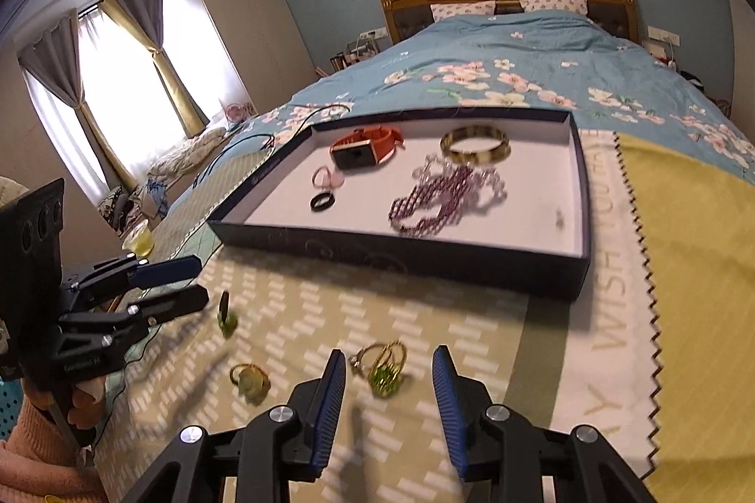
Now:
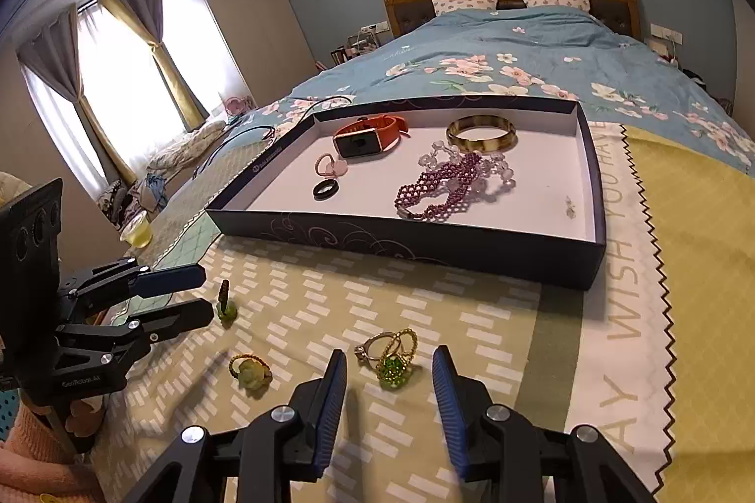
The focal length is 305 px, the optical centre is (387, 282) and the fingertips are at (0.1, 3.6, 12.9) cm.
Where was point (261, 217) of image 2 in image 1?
[259, 230]
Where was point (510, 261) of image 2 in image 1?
[498, 274]
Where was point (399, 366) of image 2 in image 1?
[389, 376]
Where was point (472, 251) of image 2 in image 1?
[461, 265]
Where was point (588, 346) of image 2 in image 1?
[573, 356]
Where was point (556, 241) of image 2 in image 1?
[543, 255]
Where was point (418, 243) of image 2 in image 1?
[409, 257]
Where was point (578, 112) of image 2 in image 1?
[571, 121]
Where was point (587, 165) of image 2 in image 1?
[578, 176]
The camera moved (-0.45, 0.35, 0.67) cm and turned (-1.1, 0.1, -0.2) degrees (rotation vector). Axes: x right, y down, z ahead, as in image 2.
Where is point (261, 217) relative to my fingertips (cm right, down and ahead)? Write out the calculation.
In image 1: (259, 230)
Lens distortion: small
Corrected for the turn = (259, 230) rotated by (1.1, -0.1, 0.2) degrees = (258, 223)
Shift in y = 223 − 217 = 6 px, too small to triangulate
Estimated depth ≈ 20.3 cm
Right of the camera ≈ -9.1 cm
Down from the camera ≈ -4.8 cm
Offset = (right, down, depth) − fingertips = (-9.1, -4.8, 20.3) − (0.1, 3.6, 12.9) = (-9.2, -8.4, 7.4) cm
Between the fingers? no
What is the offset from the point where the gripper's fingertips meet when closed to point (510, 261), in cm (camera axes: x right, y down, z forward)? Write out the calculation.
In image 1: (498, 274)
Lens distortion: too large to triangulate
Estimated depth ≈ 13.7 cm
Right of the camera ≈ 5.9 cm
Down from the camera ≈ -1.0 cm
Offset = (right, down, depth) − fingertips = (5.9, -1.0, 13.7) − (0.1, 3.6, 12.9) = (5.8, -4.6, 0.8) cm
Between the fingers? no
